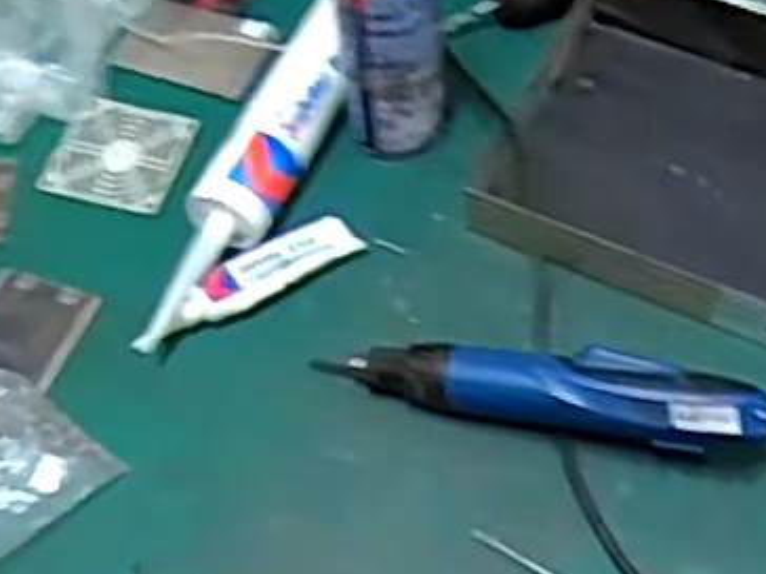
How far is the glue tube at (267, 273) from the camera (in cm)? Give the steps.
Edge pixels: (170, 327), (352, 230)
True size ≈ 12.9 cm
Apparent size = √((352 − 170)² + (327 − 230)²) = 206 px
Focal length ≈ 1250 px
Distance = focal length × true size / apparent size = 1250 × 12.9 / 206 = 78.3 cm
